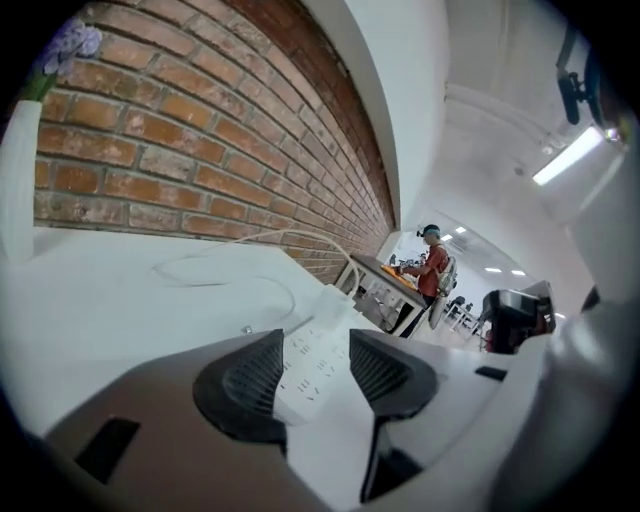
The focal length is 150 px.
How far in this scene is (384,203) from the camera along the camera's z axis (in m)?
1.41

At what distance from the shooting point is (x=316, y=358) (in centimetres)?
18.2

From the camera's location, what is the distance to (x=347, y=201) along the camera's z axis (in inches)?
32.90

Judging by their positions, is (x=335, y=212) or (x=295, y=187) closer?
(x=295, y=187)

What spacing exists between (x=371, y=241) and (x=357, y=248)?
1.401ft

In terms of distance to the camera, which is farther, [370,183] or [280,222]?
[370,183]

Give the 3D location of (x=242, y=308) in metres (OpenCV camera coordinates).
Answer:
(-0.128, 0.086, 0.229)

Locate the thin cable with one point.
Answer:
[212,285]

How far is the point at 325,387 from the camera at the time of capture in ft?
0.48

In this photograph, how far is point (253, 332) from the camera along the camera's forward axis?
0.654 feet

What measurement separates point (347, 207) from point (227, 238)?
691 millimetres

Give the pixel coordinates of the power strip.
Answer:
(329, 318)

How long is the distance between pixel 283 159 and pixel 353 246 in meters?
1.06

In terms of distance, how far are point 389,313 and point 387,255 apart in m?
1.12

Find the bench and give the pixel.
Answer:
(101, 291)

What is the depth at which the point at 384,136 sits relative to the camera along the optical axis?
57.6 centimetres

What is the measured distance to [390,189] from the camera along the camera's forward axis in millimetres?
1166

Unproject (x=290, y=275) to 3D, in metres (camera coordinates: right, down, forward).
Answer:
(-0.083, 0.054, 0.427)

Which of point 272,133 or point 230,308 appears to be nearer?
point 230,308

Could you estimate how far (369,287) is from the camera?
9.379 feet
